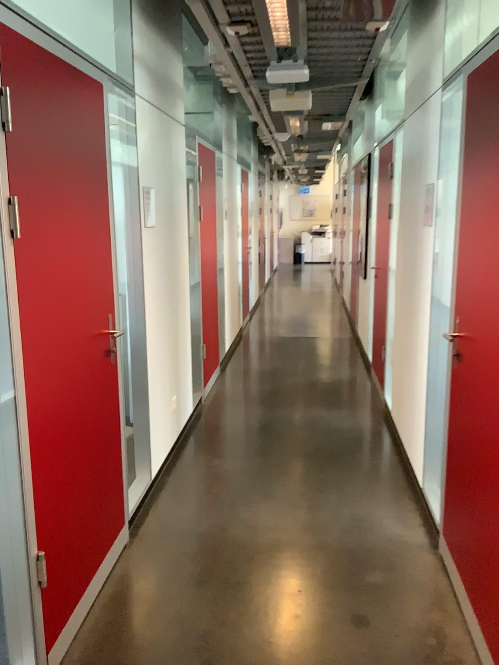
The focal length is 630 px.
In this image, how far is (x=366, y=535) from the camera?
3.13 metres

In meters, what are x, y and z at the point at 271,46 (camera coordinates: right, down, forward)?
(0.09, -1.14, 2.54)

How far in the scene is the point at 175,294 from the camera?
424 centimetres

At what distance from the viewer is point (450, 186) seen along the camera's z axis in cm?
275

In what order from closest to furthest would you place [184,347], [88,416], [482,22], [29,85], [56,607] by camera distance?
[29,85], [56,607], [88,416], [482,22], [184,347]

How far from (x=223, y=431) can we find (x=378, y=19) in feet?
9.96

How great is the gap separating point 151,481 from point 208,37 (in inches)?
94.2

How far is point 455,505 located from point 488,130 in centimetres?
149

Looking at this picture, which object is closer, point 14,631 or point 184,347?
point 14,631

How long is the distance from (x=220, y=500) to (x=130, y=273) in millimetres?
1348

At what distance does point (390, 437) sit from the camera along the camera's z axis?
4460mm

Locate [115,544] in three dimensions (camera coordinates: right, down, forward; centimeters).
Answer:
(-61, 98, 292)

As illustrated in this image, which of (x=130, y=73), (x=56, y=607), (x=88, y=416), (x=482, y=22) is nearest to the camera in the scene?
(x=56, y=607)

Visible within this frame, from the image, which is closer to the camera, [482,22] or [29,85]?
[29,85]

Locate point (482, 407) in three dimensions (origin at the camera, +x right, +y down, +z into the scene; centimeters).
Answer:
(84, 27, 227)

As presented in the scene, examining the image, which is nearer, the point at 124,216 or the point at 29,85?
the point at 29,85

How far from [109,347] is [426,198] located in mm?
1985

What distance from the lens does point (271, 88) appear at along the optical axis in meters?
3.77

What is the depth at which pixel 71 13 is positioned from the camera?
4.13 m

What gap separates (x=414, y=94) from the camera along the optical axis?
145 inches

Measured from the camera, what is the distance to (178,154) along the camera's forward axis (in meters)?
4.20

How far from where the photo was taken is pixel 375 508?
11.2ft

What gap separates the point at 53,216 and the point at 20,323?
0.45 meters
